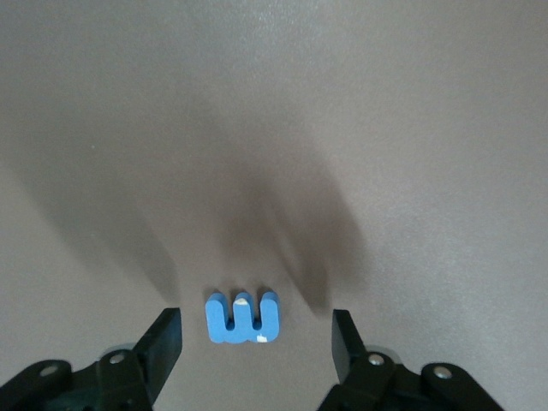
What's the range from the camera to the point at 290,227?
Close to 16.0cm.

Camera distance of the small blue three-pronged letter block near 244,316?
That's 16.4cm.

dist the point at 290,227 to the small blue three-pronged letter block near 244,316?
5.0cm

